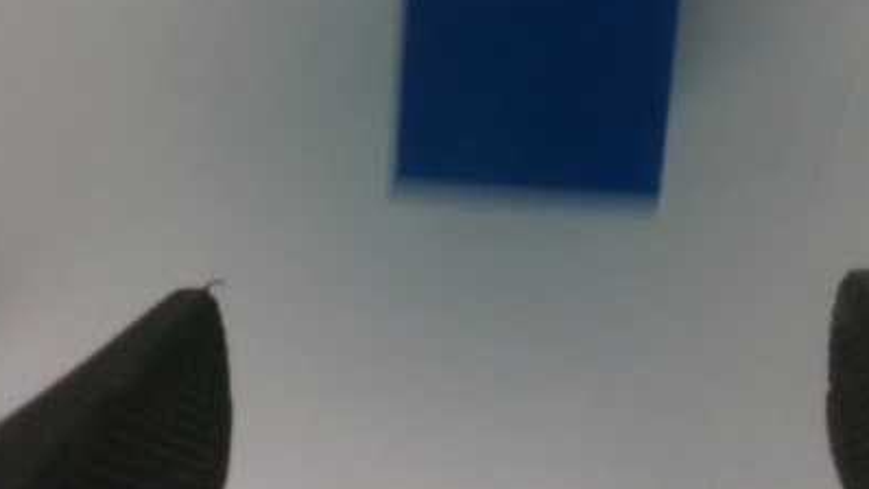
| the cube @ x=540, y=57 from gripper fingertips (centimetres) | 6 |
